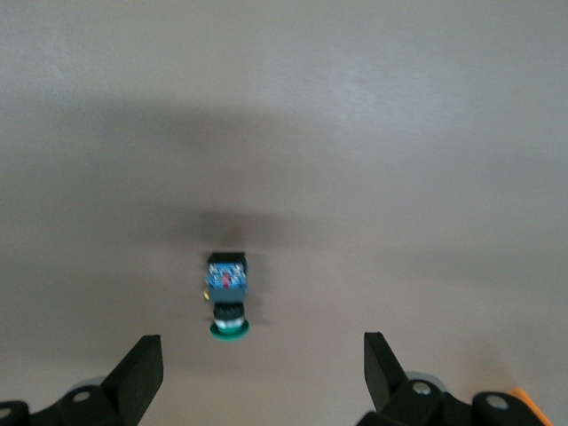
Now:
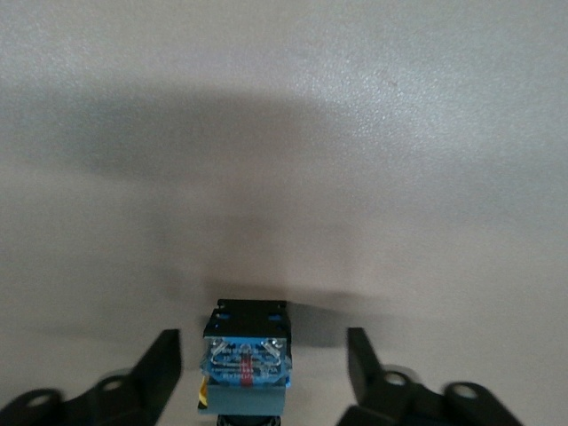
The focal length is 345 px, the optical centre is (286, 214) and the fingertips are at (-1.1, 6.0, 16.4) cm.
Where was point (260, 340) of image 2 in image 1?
[234, 266]
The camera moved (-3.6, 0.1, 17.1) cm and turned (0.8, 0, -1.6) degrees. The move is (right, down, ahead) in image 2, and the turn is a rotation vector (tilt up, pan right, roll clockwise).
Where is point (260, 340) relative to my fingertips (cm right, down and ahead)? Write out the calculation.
Same point in image 1: (234, 266)
Lens distortion: small
With the camera's turn undone = (234, 266) rotated by (-0.8, 0, 1.6) degrees = (232, 269)
Disparity in y = 269 - 340 = -71 px
Pixels from centre = 269 - 214 = 55 px
Depth = (focal length × move down - pixels from centre × move ahead) / disparity = (345 × 0.1 - 55 × 17.1) / (-71) = (34.5 - 940.5) / (-71) = -906 / (-71) = 12.8 cm
Right of the camera = (x - centre x) × depth / focal length = (260 - 286) × 12.8 / 345 = -1.0 cm
Down from the camera = (y - centre y) × depth / focal length = (340 - 214) × 12.8 / 345 = 4.7 cm
From the fingertips = (right, down, depth) - fingertips = (-1.0, 4.7, 12.8) - (-1.1, 6.0, 16.4) = (0.1, -1.3, -3.6) cm
Would the fingertips close on that exact spot? maybe
